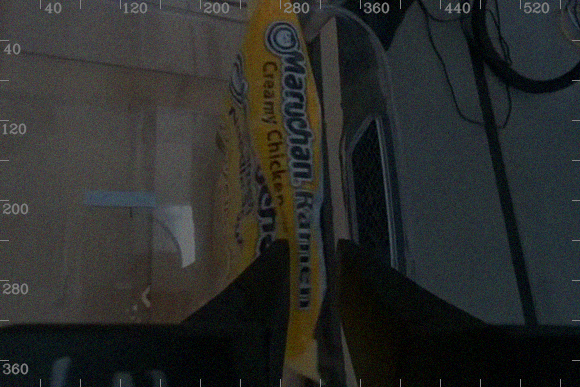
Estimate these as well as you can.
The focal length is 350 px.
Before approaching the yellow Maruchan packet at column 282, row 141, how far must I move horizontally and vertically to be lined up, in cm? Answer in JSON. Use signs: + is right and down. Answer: {"right_cm": -1.1, "down_cm": -3.1}
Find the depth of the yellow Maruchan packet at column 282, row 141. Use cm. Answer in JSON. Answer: {"value_cm": 12.0}
